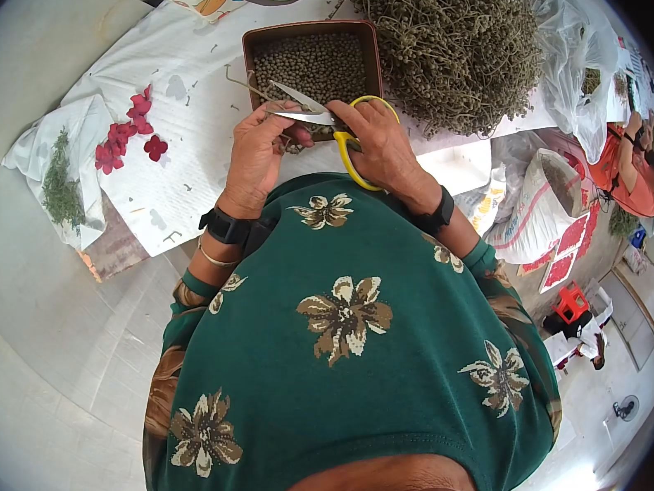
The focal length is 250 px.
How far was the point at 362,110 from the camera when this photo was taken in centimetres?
26.8

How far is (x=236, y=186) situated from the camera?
26.0 centimetres

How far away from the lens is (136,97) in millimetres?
321

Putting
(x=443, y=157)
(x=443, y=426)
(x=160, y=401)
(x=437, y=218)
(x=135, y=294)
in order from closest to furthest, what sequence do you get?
(x=443, y=426) < (x=160, y=401) < (x=437, y=218) < (x=135, y=294) < (x=443, y=157)

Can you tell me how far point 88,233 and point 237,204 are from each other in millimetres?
550

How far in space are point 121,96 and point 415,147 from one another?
24.90 inches

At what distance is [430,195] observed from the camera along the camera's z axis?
28.2 centimetres

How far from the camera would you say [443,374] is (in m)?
0.141

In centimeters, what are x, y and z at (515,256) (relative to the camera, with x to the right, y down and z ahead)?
(120.7, 6.3, 128.5)

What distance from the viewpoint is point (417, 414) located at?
0.400 ft

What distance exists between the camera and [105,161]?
0.370 m

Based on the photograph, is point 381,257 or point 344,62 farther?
point 344,62

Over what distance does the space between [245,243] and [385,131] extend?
20.6cm

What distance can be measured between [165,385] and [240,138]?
259mm

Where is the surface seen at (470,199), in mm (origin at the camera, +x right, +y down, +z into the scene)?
(714, -228, 1103)

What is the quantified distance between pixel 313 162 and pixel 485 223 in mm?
1091

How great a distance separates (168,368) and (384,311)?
19.9 centimetres

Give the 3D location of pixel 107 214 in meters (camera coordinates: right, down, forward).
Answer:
(-0.545, -0.083, 0.455)

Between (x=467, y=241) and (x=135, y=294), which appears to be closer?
(x=467, y=241)

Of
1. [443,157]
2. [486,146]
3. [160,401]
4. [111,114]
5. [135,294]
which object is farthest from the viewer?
[443,157]

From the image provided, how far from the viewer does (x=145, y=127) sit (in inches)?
14.55

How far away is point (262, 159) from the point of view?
0.250 metres

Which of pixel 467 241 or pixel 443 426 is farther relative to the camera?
pixel 467 241
